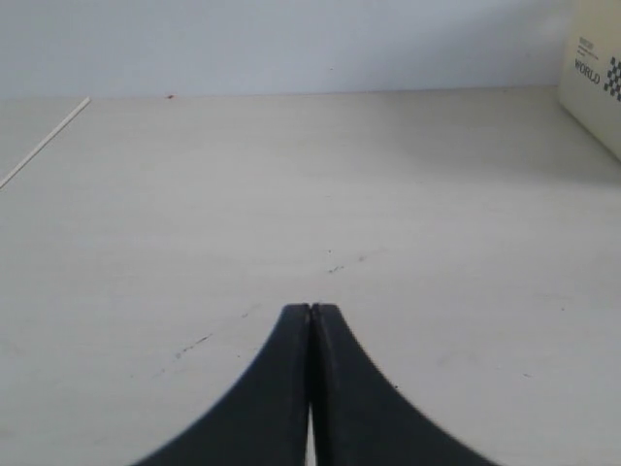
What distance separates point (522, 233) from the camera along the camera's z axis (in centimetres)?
40.6

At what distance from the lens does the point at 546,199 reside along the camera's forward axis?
442 millimetres

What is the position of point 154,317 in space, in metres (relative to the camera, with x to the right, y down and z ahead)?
(-0.113, 0.078, 0.351)

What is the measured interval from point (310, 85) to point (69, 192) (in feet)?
1.108

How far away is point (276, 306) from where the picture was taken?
1.160 feet

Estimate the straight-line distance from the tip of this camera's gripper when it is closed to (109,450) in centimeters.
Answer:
21.8

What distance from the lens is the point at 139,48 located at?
2.101 ft

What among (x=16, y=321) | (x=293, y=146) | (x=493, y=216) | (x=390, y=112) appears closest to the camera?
(x=16, y=321)

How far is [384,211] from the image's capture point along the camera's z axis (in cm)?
44.2

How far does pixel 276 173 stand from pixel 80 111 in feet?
1.100

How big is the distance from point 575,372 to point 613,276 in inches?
4.05

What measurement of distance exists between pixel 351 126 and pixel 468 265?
0.264 meters

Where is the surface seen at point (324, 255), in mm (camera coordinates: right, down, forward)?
(13, 37, 396)

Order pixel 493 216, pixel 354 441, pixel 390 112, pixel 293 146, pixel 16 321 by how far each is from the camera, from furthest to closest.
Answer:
pixel 390 112 → pixel 293 146 → pixel 493 216 → pixel 16 321 → pixel 354 441

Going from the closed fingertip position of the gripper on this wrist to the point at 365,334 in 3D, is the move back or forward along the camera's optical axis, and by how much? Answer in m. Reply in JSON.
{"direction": "forward", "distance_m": 0.209}

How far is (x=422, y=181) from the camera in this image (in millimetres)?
478

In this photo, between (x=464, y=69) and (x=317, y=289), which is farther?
(x=464, y=69)

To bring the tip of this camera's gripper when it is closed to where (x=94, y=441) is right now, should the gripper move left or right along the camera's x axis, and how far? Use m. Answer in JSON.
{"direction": "left", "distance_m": 0.125}

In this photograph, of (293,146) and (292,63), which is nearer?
(293,146)

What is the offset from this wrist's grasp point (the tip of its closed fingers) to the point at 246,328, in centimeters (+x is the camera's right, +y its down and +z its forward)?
(-4.6, 5.1, 21.9)

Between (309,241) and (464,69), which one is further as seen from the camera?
(464,69)

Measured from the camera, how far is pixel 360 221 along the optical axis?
0.430 metres

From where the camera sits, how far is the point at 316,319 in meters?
0.105

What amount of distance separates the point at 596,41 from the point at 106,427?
55.8 centimetres

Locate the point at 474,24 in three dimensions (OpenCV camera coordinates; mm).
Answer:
(209, -235, 606)

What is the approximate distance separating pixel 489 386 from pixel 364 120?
1.236ft

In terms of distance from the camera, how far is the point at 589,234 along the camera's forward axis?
401 mm
